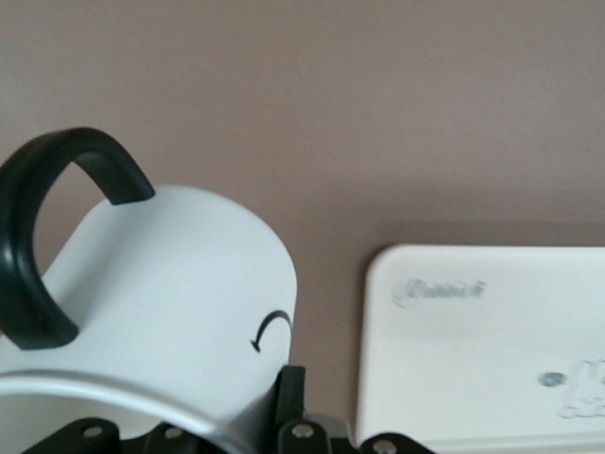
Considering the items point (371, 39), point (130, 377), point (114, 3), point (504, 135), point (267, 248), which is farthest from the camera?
point (504, 135)

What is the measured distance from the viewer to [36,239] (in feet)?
1.343

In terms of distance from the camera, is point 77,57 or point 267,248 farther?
point 77,57

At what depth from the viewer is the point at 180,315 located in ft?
0.407

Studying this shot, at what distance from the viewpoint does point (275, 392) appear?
0.139 metres

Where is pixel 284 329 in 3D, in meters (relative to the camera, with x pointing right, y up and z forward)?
(-0.006, -0.032, 0.154)

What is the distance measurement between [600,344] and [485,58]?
0.311 meters

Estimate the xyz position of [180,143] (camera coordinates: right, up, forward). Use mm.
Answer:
(-103, 71, 413)

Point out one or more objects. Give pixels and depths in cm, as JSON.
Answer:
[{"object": "white cup", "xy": [172, 297], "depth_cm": 12.7}, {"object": "tray", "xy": [511, 348], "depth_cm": 48.4}]

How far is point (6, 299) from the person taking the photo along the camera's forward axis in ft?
0.333

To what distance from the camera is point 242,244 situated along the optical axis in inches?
6.04

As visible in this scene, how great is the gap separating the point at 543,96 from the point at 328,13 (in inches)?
8.36

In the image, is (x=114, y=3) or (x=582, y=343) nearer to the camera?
(x=114, y=3)

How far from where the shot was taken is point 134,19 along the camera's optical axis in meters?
0.393

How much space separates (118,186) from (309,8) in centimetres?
31.6

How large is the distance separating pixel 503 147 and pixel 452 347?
19.6 cm

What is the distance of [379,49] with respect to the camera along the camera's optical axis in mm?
423

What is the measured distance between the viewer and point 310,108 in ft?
1.388
